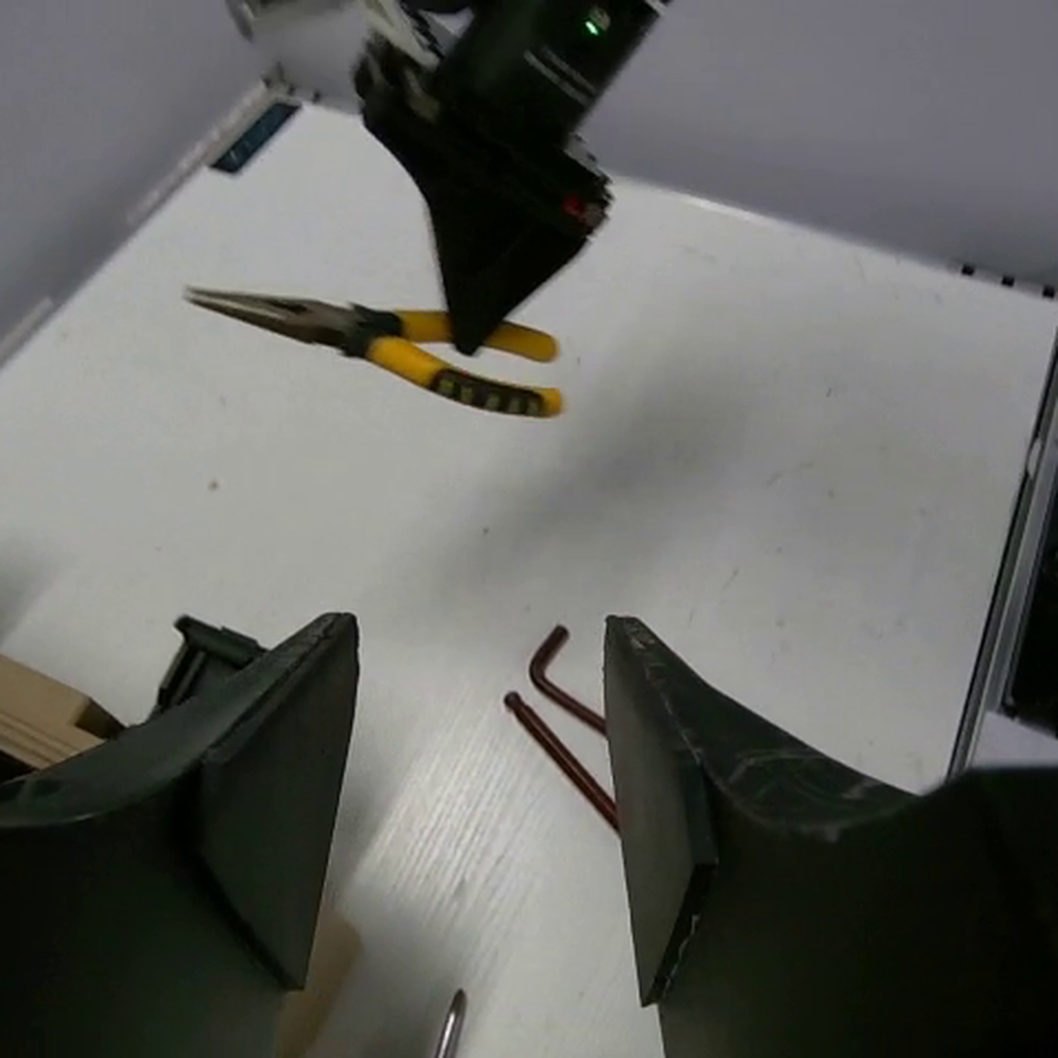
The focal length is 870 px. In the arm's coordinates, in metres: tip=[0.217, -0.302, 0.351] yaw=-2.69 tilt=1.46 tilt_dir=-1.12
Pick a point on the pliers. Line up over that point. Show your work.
Pliers: pixel (371, 336)
Spot straight below the gripper: (529, 936)
Gap right in the image ≈ -0.058 m
Gap up in the image ≈ 0.197 m
Image right, in the arm's axes = (cos(yaw), sin(yaw)) = (cos(-2.69), sin(-2.69)) = (-0.900, -0.436)
Image up, in the arm's axes = (-sin(yaw), cos(yaw)) = (0.436, -0.900)
Move = gap right × image right + gap up × image up = -0.058 × (-0.900, -0.436) + 0.197 × (0.436, -0.900) = (0.138, -0.152) m
New position = tip + move = (0.217, -0.302) + (0.138, -0.152) = (0.355, -0.454) m
Distance to move = √(0.138² + (-0.152)²) = 0.205 m
Lined up before moving (within 0.02 m)? 0.205 ≥ 0.02, so no
